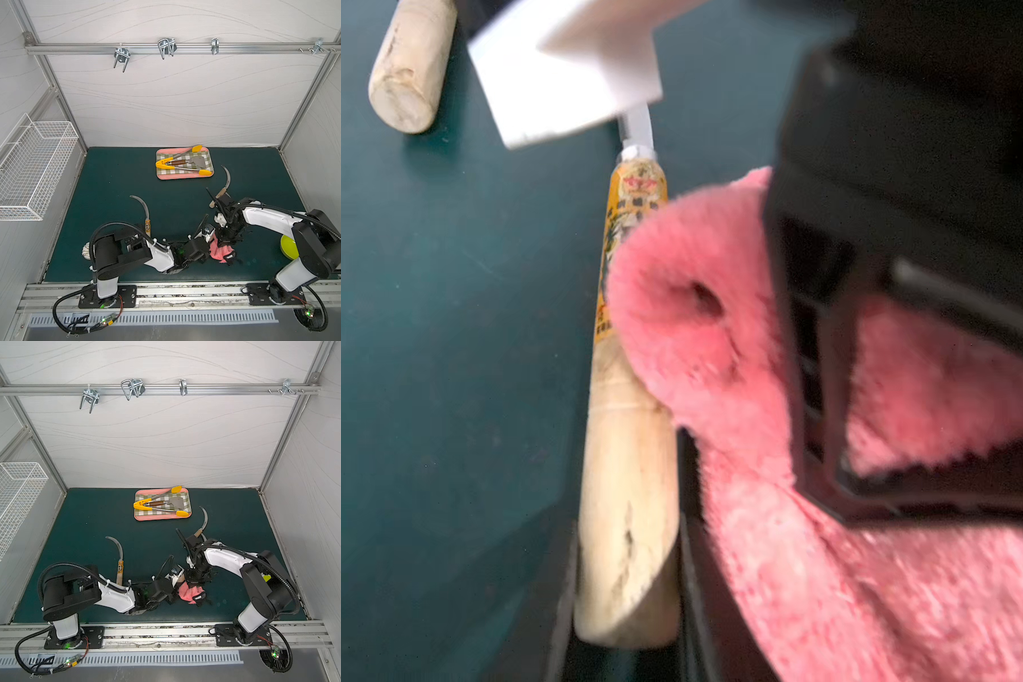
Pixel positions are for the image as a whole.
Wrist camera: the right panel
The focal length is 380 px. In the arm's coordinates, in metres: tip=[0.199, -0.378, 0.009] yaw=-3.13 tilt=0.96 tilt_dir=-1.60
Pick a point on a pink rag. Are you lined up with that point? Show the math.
Pink rag: pixel (912, 589)
Going straight down, the gripper lands at: (626, 548)
Offset right in the picture ≈ 0.054 m
Offset up in the picture ≈ -0.007 m
Picture right, in the arm's axes = (cos(yaw), sin(yaw)) = (cos(-3.13), sin(-3.13)) = (-1.000, -0.012)
Picture up, in the arm's axes = (-sin(yaw), cos(yaw)) = (0.012, -1.000)
Move = offset right × picture right + offset up × picture up = 0.054 × (-1.000, -0.012) + (-0.007) × (0.012, -1.000) = (-0.054, 0.006) m
Goal = tip + move = (0.199, -0.378) + (-0.054, 0.006) = (0.145, -0.372) m
Distance to move = √((-0.054)² + 0.006²) = 0.054 m
Lined up (within 0.02 m)? 0.054 ≥ 0.02, so no
